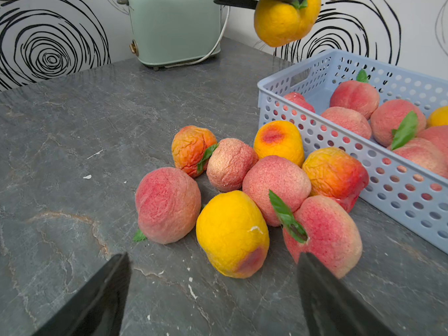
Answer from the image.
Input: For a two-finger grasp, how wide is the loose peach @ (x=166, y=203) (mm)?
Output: 65mm or so.
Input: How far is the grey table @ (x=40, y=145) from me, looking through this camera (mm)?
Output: Roughly 362mm from the viewpoint.
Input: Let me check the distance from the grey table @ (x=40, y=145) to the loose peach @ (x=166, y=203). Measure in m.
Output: Roughly 0.290m.
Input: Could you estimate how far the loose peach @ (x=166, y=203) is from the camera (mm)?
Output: 205mm, roughly.
